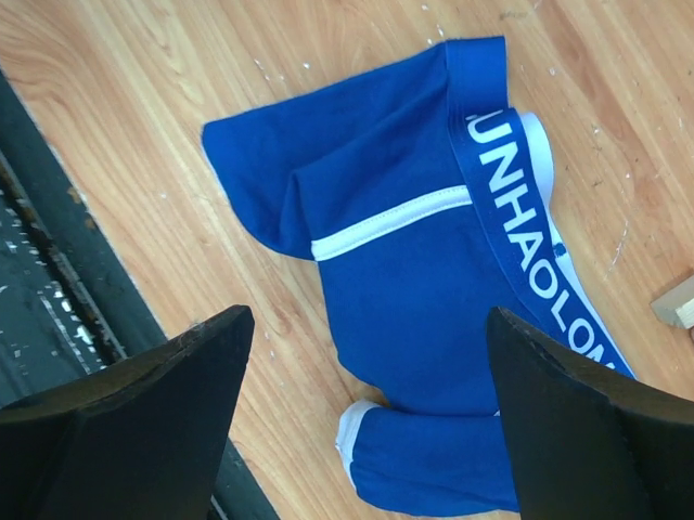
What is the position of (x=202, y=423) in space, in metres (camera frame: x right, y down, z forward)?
(-0.034, 0.038, 0.113)

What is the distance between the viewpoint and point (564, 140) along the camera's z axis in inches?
9.35

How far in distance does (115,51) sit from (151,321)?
0.144 metres

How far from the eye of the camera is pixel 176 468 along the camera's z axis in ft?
0.329

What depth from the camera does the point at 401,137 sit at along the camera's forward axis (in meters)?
0.212

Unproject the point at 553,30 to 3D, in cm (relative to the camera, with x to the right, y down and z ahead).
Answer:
(11.0, -12.2, 23.6)

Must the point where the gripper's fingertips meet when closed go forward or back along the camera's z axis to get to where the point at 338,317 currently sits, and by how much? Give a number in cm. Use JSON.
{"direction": "forward", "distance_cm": 6.5}

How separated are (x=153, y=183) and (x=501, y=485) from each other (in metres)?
0.229

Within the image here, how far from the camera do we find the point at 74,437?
6.9 cm

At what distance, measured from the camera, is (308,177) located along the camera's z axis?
203mm

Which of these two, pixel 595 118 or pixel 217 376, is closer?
pixel 217 376

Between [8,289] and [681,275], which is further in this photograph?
[8,289]

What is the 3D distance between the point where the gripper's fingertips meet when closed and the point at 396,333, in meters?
0.061

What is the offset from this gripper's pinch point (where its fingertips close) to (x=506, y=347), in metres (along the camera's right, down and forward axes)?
(0.036, 0.005, -0.028)

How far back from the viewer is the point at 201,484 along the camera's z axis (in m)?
0.113

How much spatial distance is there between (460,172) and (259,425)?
16.9 cm

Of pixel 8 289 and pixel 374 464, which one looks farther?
pixel 8 289

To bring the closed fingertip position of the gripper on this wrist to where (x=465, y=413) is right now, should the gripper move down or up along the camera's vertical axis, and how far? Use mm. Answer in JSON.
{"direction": "down", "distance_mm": 51}

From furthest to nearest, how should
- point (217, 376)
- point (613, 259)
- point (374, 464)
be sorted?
1. point (613, 259)
2. point (374, 464)
3. point (217, 376)

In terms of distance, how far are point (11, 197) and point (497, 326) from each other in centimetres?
26.9

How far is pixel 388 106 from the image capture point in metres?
0.227

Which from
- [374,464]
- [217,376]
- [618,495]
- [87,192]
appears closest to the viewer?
[618,495]

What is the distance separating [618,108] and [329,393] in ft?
0.712

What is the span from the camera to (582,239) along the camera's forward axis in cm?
23.8

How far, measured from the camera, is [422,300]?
201 millimetres

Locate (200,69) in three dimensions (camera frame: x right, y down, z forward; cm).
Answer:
(-7.7, -10.0, 25.1)

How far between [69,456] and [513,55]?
25.2cm
